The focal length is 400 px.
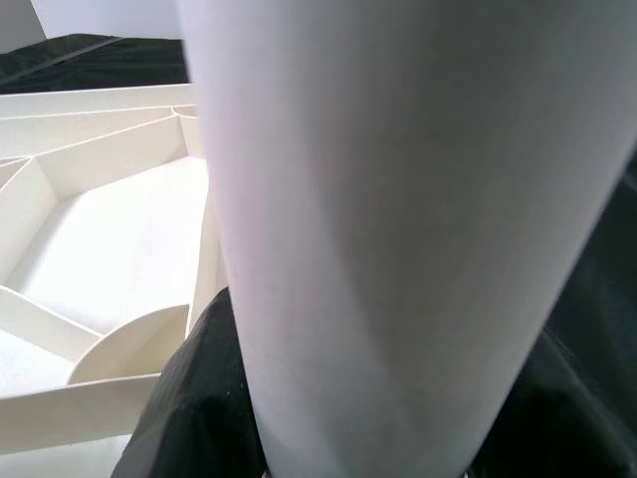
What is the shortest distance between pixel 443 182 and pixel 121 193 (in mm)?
285

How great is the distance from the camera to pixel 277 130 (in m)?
0.04

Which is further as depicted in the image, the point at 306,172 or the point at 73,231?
the point at 73,231

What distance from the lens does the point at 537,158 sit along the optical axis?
4.2cm

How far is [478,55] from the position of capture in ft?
0.12

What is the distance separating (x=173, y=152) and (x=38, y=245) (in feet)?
0.37

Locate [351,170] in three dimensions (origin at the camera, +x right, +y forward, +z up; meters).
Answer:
(0.003, 0.043, 0.007)

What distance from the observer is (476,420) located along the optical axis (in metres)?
0.06

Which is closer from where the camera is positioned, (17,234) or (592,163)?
(592,163)

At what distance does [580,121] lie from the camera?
0.136 feet

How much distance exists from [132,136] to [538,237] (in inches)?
11.71

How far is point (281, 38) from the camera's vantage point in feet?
0.13

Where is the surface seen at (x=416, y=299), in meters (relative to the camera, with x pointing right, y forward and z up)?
(0.012, 0.051, -0.008)

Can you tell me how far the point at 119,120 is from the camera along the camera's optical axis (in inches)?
12.46

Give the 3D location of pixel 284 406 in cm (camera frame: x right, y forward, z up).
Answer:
(-0.5, 5.6, -2.4)

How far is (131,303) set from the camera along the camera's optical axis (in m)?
0.20

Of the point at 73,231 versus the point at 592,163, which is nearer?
the point at 592,163

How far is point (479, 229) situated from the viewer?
4.6cm

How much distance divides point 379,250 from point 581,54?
28 mm

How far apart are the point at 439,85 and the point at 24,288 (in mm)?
240

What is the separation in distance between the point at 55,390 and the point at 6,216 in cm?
15.5
